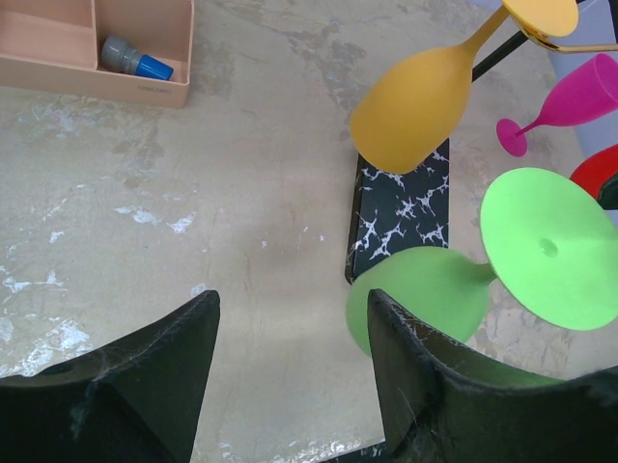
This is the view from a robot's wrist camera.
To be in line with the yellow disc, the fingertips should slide 15.3 cm right.
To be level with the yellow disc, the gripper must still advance 16.2 cm.
